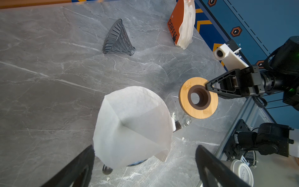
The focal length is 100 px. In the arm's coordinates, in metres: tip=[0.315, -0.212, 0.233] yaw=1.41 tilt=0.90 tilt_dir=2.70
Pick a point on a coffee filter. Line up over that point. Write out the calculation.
Coffee filter: pixel (132, 123)
Where the gripper would land: (129, 146)
Gap right in the image ≈ 0.014 m
Gap up in the image ≈ 0.035 m
Image right, in the arm's axes = (cos(yaw), sin(yaw)) = (cos(1.41), sin(1.41)) = (0.160, 0.987)
Image up, in the arm's axes = (-sin(yaw), cos(yaw)) = (-0.987, 0.160)
Move = gap right · image right + gap up · image up = 0.014 · (0.160, 0.987) + 0.035 · (-0.987, 0.160) = (-0.032, 0.019) m
Goal = tip + move = (0.315, -0.212) + (-0.032, 0.019) = (0.283, -0.193) m
Length of the move = √((-0.032)² + 0.019²) = 0.037 m
Lined up already (within 0.02 m)? 0.037 ≥ 0.02, so no
